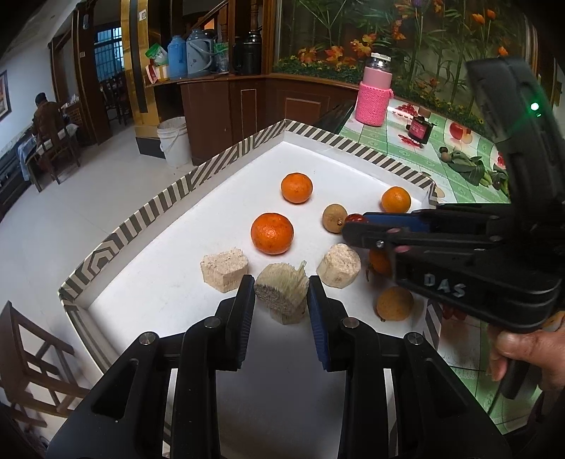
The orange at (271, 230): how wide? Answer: 1.2 inches.
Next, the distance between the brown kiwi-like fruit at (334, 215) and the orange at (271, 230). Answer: 2.4 inches.
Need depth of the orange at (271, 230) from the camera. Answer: 6.1 inches.
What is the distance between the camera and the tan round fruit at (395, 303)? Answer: 5.0 inches.
